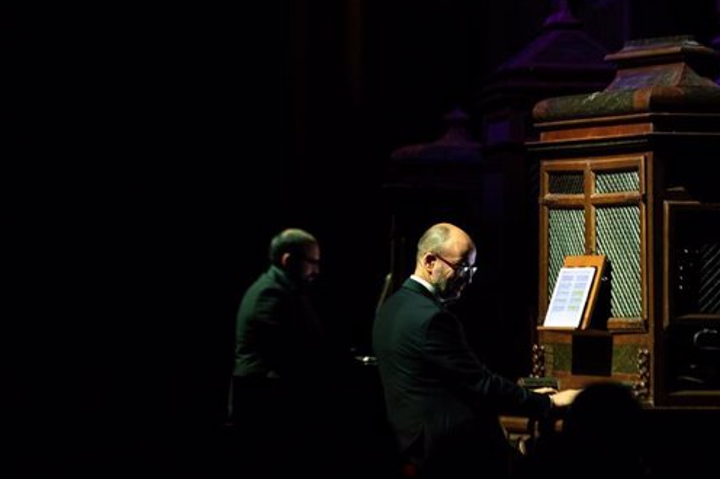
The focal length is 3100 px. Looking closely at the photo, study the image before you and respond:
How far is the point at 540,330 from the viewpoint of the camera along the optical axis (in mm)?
13273

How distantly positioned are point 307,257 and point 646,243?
340 cm

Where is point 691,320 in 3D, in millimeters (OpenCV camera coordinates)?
(1355, 329, 12666)

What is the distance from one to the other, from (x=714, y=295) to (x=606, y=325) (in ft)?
1.59

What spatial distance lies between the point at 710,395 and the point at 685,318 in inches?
13.0

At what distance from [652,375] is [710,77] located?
145cm

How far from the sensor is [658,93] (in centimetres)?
1249

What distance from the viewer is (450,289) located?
11161 mm

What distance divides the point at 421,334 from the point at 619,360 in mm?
2212

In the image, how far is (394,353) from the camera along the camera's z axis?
11005 millimetres

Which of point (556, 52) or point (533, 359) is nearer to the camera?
point (533, 359)

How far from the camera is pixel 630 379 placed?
1273 cm

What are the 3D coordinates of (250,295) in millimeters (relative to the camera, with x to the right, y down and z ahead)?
(-554, 283, 15699)

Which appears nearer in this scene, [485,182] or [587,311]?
[587,311]

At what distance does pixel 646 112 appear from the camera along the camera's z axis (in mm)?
12540

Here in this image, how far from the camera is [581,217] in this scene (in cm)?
1339

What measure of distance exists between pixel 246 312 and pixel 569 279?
2.87m

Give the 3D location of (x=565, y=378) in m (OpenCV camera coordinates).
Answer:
(0.86, 0.58, 13.04)

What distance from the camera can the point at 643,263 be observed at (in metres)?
12.7

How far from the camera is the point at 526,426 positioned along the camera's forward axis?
13.6 metres

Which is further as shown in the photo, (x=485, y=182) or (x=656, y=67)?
(x=485, y=182)
